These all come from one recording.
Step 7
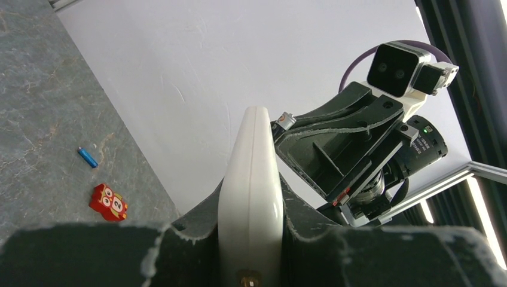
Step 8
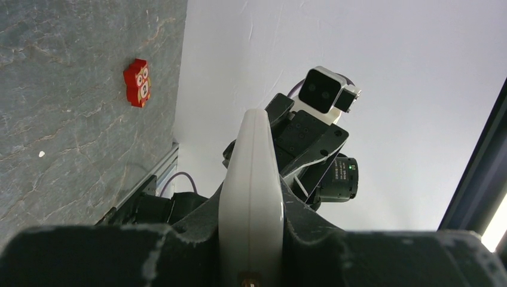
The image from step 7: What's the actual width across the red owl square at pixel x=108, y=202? ~4.9 centimetres.
